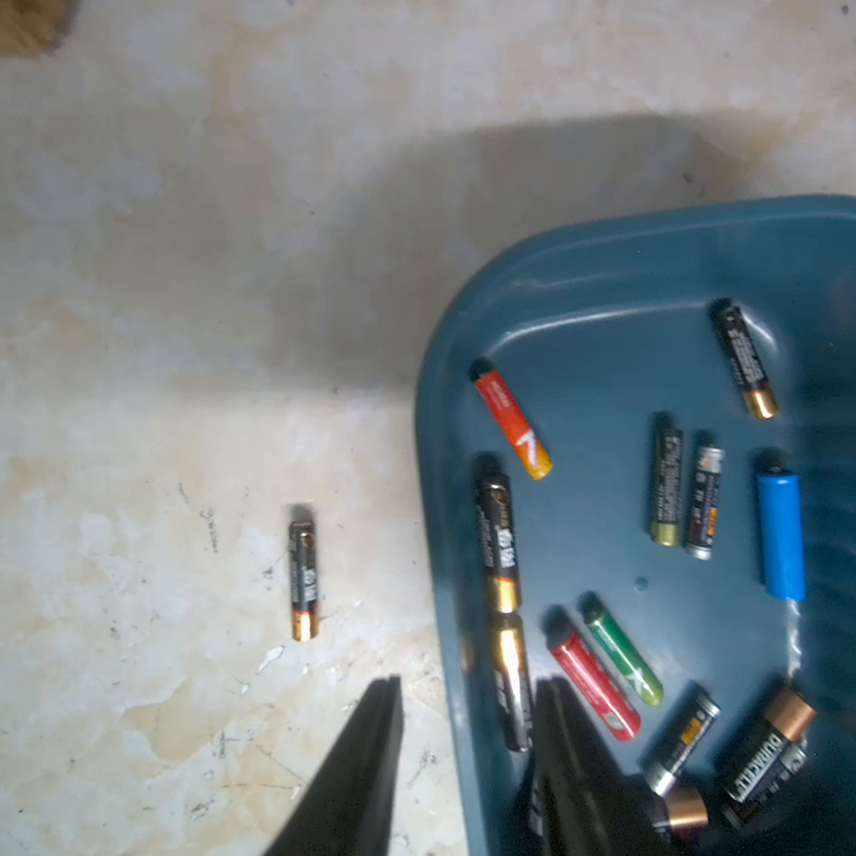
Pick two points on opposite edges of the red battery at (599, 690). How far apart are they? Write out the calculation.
True span: about 5.0 cm
Opposite edges: (557, 632), (633, 737)
Span in pixels = sqrt((633 - 557)^2 + (737 - 632)^2) = 130 px
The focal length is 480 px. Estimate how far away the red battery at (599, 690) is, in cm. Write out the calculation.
Depth = focal length * true span / span in pixels = 480 * 5.0 / 130 = 18.5 cm
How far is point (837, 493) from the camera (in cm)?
18.5
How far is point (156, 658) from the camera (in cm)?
19.2
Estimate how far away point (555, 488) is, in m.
0.194
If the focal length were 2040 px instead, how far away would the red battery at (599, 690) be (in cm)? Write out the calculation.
Depth = focal length * true span / span in pixels = 2040 * 5.0 / 130 = 78.5 cm
